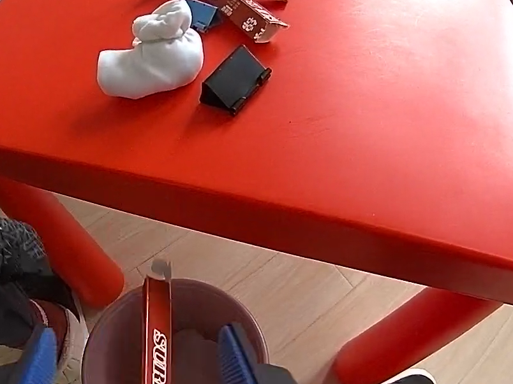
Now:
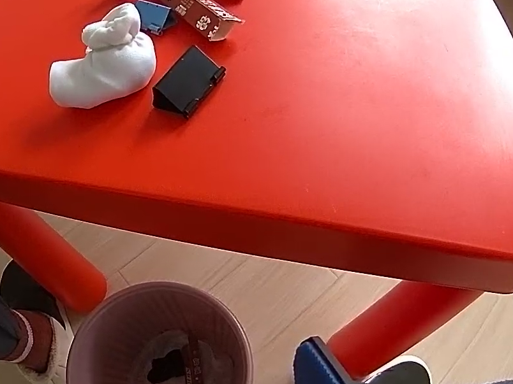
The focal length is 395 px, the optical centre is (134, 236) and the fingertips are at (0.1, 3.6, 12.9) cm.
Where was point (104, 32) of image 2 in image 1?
[156, 25]
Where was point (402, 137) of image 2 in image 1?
[436, 152]
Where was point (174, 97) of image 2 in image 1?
[222, 94]
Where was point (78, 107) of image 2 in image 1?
[125, 97]
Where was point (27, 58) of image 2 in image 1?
[71, 46]
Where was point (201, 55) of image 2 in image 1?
[249, 55]
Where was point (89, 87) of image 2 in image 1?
[138, 78]
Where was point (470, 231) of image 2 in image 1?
[496, 243]
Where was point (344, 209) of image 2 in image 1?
[382, 214]
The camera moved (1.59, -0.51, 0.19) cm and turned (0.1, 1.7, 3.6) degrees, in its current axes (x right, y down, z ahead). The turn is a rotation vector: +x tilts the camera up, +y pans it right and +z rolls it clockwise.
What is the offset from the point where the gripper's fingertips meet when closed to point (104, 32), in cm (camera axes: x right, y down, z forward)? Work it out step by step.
Same point in image 1: (156, 25)
Lens distortion: too large to triangulate
Depth by eye ≈ 19.6 cm
Right of the camera ≈ -1.6 cm
Down from the camera ≈ -11.2 cm
Offset = (right, down, depth) − fingertips = (-1.6, -11.2, 19.6) − (0.1, 3.6, 12.9) = (-1.7, -14.8, 6.7) cm
Between the fingers? no
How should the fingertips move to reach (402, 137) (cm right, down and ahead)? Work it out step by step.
Same point in image 1: (436, 152)
Lens distortion: too large to triangulate
Depth by eye ≈ 16.6 cm
Right of the camera ≈ 14.0 cm
Down from the camera ≈ -5.1 cm
Offset = (right, down, depth) − fingertips = (14.0, -5.1, 16.6) − (0.1, 3.6, 12.9) = (13.9, -8.7, 3.7) cm
Between the fingers? no
